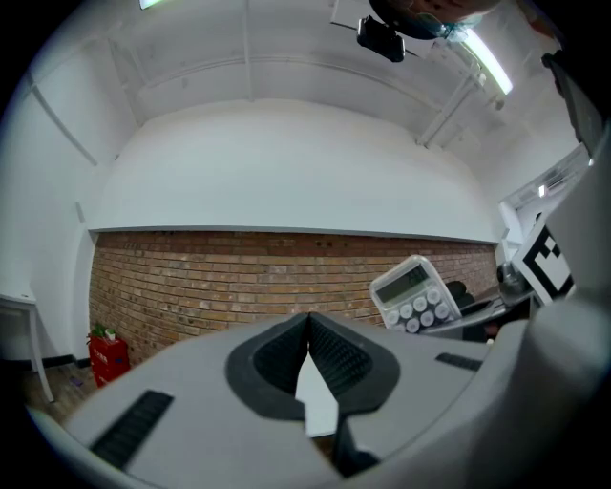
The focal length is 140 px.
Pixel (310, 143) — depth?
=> 101.4 cm
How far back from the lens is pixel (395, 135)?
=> 131.1 cm
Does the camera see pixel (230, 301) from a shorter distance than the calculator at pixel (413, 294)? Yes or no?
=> no
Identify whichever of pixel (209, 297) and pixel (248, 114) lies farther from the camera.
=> pixel (248, 114)
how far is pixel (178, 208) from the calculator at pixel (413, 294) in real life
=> 114.7 cm
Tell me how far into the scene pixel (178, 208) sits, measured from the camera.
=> 72.5 cm
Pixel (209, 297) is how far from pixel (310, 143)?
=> 131.1 cm
